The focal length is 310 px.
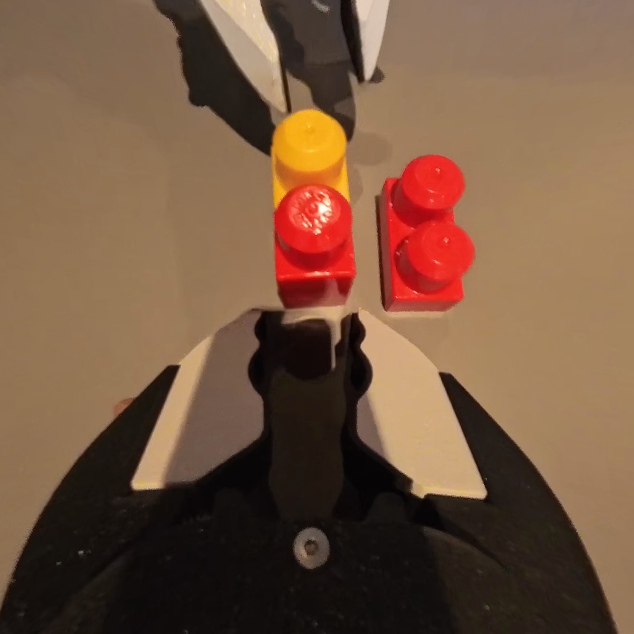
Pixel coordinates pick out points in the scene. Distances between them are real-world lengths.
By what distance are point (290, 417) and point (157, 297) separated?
9.1cm

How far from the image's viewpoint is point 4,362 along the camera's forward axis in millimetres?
146

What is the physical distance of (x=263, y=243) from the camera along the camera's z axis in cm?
16.6

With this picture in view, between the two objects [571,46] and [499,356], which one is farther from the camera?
[571,46]

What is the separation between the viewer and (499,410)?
143 mm

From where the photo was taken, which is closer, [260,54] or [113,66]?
[260,54]

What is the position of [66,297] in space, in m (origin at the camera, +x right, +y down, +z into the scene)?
(-0.129, -0.010, 0.156)

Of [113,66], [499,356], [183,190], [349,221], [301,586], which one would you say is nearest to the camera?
[301,586]

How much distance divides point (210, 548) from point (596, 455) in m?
0.170

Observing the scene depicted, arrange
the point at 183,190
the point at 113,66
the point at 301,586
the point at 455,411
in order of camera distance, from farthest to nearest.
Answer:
1. the point at 113,66
2. the point at 183,190
3. the point at 455,411
4. the point at 301,586

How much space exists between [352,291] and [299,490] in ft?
0.318

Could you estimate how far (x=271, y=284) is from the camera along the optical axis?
0.159m

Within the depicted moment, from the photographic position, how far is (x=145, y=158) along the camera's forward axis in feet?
0.590

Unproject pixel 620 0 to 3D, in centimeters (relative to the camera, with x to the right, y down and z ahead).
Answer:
(19.5, -20.3, 21.5)

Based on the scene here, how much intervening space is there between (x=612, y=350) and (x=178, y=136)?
25.7 cm

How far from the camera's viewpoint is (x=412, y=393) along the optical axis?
8.6cm

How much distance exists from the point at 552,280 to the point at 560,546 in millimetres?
144

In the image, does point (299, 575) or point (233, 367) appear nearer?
point (299, 575)

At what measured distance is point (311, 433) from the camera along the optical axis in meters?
0.139

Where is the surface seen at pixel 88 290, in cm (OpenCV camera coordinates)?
(-11.8, -1.3, 15.7)

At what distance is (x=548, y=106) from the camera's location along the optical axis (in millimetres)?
192

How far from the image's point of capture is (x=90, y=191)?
174 millimetres

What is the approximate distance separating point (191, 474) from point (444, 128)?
0.705ft
